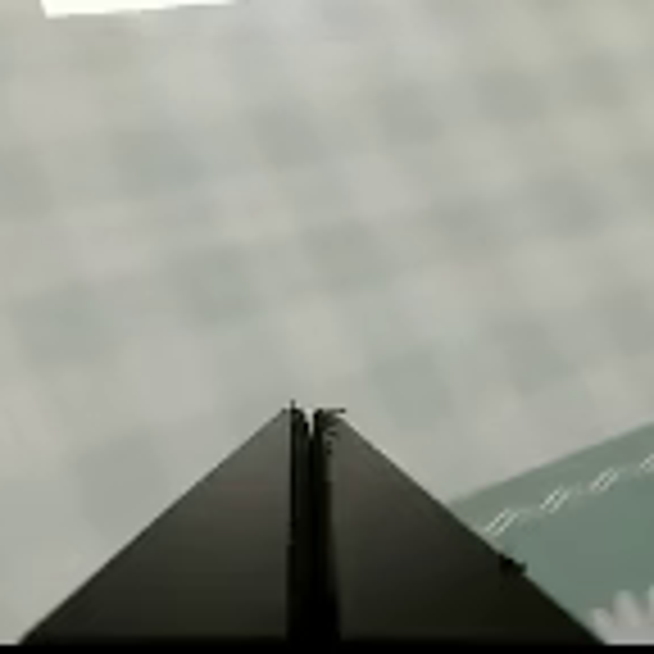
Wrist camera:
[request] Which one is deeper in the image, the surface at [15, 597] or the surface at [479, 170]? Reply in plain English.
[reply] The surface at [479, 170].
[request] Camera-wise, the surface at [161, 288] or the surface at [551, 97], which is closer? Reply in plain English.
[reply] The surface at [161, 288] is closer to the camera.
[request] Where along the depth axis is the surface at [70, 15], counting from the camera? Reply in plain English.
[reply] Depth: 0.568 metres.
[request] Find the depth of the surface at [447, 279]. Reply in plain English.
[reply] Its depth is about 0.609 metres.
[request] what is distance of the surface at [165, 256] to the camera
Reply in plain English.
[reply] Roughly 0.541 metres.
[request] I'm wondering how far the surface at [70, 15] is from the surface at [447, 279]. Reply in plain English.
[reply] 0.248 metres
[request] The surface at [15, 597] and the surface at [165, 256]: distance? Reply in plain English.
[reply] roughly 0.178 metres
